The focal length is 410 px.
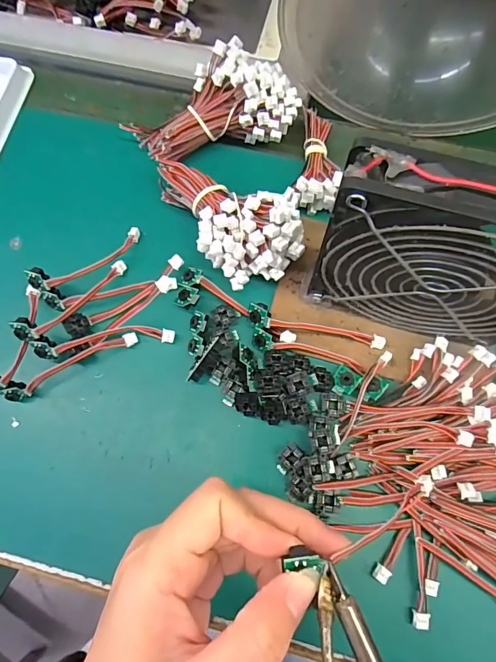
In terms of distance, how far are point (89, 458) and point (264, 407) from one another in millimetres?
112

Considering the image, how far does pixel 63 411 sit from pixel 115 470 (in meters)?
0.052

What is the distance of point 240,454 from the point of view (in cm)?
24.9

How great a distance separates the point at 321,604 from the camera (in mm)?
146

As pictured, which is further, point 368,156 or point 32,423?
point 32,423

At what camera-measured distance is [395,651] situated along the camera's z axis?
8.67 inches

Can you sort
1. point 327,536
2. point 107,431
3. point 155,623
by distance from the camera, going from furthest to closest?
point 107,431, point 327,536, point 155,623

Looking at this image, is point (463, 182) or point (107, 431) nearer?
point (463, 182)

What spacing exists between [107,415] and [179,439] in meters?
0.049

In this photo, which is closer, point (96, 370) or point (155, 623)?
point (155, 623)

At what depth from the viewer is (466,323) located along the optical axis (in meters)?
0.231

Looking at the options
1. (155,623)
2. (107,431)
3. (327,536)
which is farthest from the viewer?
(107,431)

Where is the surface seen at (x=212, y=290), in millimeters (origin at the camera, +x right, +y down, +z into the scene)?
(-24, -27, 271)

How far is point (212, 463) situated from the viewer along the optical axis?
0.806 feet

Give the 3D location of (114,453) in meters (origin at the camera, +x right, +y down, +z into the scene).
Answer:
(-0.083, 0.076, 0.252)

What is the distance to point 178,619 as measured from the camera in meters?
0.142

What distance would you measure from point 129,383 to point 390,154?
0.650 feet

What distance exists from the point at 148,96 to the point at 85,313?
0.622 ft

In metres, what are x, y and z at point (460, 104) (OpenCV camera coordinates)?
(0.147, -0.157, 0.283)

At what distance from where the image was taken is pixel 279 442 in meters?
0.251

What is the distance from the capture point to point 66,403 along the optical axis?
0.263 metres

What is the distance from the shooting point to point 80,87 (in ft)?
1.099

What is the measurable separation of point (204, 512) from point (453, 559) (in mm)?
161
